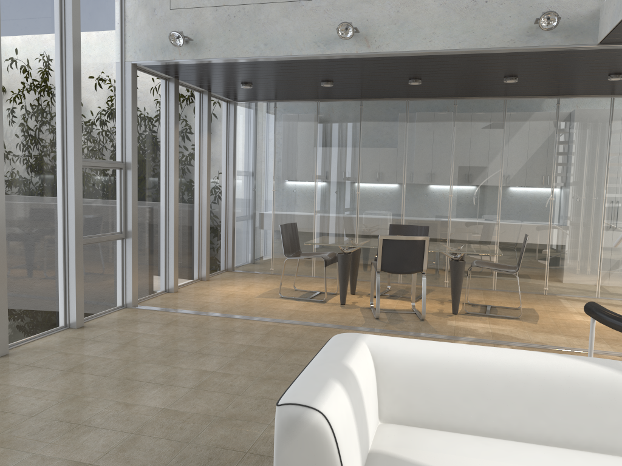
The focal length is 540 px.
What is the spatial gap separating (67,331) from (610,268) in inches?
263

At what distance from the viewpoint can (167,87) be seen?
6.68 metres

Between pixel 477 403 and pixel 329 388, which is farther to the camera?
pixel 477 403

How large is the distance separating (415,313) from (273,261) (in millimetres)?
2935

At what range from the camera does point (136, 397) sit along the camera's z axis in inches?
141

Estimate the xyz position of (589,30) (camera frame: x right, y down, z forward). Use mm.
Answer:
(2379, -1730, 4601)

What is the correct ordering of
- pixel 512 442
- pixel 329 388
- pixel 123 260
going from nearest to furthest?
pixel 329 388 → pixel 512 442 → pixel 123 260

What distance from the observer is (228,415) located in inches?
132

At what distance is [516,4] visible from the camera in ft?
15.5

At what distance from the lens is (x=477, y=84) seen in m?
6.52

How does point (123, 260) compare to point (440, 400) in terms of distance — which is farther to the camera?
point (123, 260)

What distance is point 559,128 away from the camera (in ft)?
23.6

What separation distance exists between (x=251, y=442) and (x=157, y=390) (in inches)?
40.0

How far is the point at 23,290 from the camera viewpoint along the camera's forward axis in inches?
183

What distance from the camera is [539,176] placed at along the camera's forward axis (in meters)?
7.34

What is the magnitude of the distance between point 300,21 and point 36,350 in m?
3.83

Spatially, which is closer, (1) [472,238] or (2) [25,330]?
(2) [25,330]

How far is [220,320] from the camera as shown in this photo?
5626mm

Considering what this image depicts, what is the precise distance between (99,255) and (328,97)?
12.9ft

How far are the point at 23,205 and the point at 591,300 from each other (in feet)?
22.2

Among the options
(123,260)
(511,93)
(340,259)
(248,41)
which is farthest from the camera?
(511,93)

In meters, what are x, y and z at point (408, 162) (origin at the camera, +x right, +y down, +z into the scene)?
(1.42, -1.03, 7.82)

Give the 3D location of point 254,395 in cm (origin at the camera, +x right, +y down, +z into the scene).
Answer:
(-38, 111, 367)
